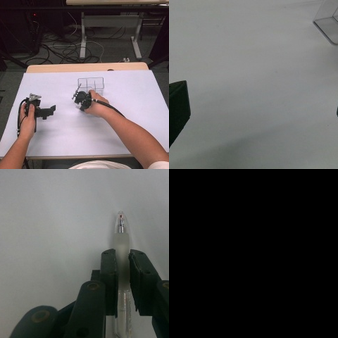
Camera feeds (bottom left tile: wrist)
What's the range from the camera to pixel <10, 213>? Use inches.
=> Somewhere near 4.6 inches.
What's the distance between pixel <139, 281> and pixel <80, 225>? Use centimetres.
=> Estimated: 6.2 centimetres.
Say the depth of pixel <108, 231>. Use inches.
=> About 4.4 inches from the camera.
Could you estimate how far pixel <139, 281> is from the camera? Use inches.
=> Somewhere near 2.7 inches.
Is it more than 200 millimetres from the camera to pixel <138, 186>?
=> No.
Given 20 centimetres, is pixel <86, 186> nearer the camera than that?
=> Yes.
